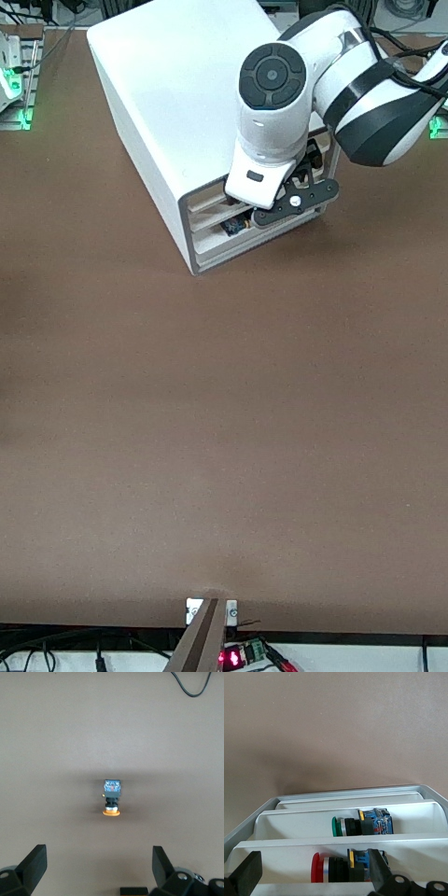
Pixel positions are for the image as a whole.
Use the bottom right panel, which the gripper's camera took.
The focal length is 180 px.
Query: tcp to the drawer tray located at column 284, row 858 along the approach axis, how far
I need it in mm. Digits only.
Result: 39
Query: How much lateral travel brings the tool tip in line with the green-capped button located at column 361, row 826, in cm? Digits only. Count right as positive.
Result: 5.3
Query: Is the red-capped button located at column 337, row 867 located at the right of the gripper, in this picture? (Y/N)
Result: Y
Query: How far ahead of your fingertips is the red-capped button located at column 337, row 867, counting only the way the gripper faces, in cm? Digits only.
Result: 0.8
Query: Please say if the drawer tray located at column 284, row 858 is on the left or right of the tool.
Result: left
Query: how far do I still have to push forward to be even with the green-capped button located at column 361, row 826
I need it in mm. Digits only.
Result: 60
